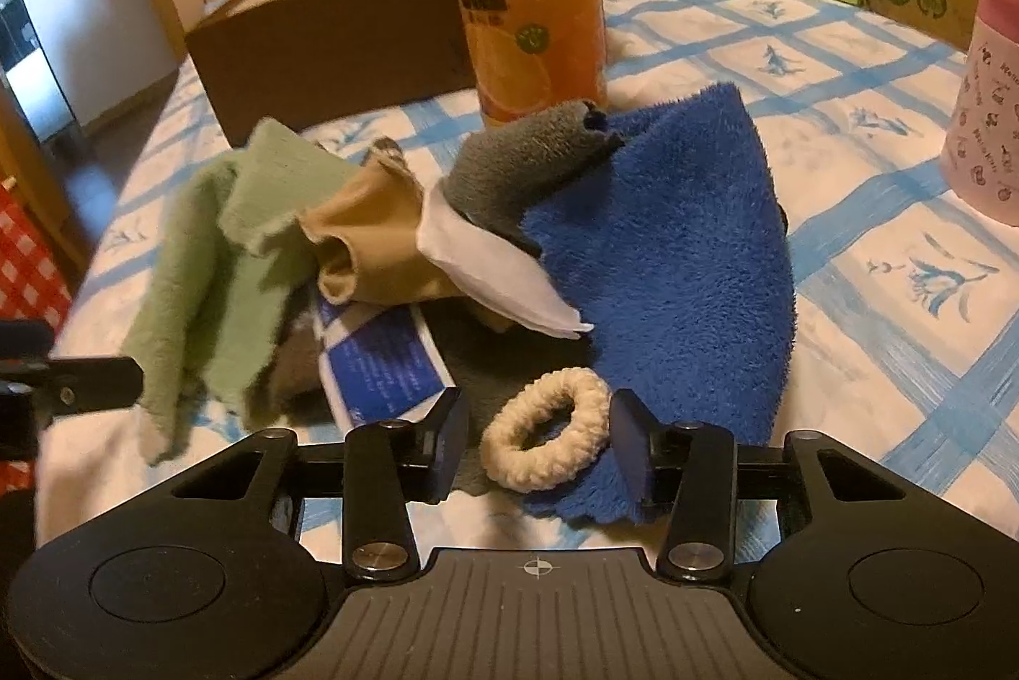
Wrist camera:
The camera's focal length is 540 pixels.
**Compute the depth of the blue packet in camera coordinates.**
~18.8 cm.

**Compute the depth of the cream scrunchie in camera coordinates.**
~16.5 cm.

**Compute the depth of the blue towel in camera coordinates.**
~17.8 cm.

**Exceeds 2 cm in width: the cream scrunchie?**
Yep.

